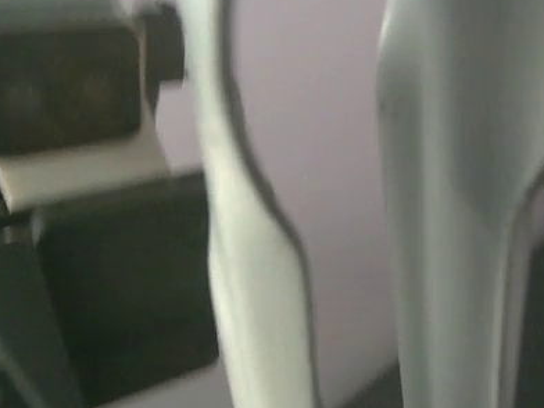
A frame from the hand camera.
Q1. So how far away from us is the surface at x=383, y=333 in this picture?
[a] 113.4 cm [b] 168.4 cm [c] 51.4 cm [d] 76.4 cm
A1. [d]

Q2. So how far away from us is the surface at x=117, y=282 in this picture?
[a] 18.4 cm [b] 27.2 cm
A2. [a]

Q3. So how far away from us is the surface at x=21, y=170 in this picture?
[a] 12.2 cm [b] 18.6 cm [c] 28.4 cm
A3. [b]

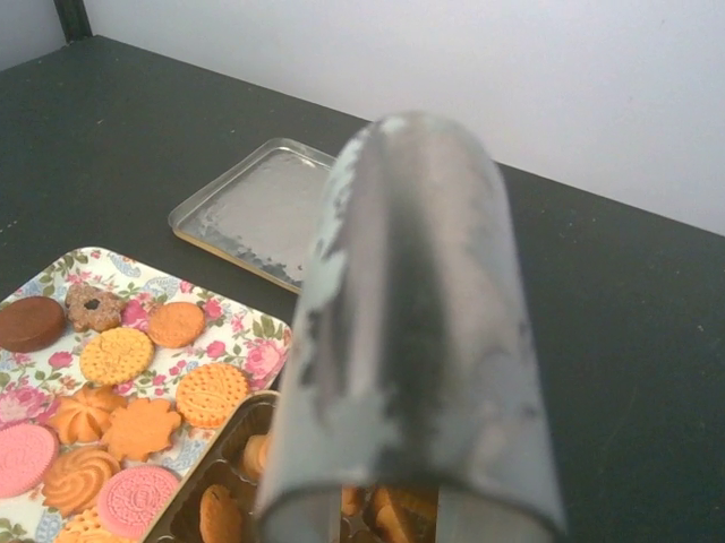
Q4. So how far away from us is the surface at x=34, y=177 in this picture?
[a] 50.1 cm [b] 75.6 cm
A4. [a]

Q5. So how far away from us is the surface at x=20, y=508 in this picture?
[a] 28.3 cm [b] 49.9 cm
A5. [a]

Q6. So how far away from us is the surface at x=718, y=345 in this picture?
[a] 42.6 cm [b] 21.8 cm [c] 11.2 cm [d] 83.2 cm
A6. [a]

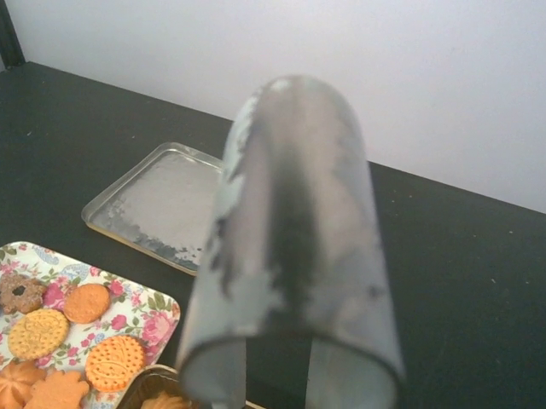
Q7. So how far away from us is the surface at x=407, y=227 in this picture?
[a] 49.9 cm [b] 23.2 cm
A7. [a]

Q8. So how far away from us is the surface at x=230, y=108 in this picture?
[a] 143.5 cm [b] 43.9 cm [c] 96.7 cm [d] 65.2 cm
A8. [d]

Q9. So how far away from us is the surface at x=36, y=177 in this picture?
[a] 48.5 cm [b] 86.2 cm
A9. [a]

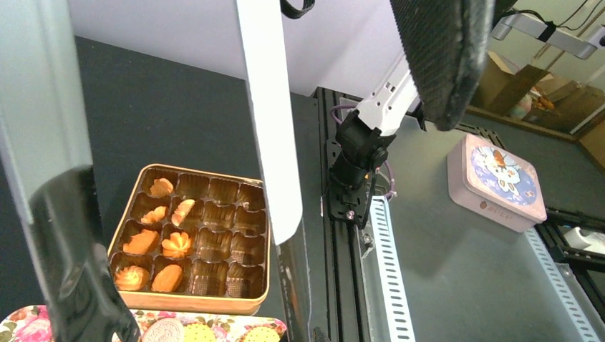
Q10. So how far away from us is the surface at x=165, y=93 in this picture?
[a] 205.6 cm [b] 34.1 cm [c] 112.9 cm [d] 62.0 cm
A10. [d]

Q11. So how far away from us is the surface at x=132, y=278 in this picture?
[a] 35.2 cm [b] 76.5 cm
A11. [a]

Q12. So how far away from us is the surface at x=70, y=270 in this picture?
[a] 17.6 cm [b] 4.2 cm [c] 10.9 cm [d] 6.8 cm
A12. [d]

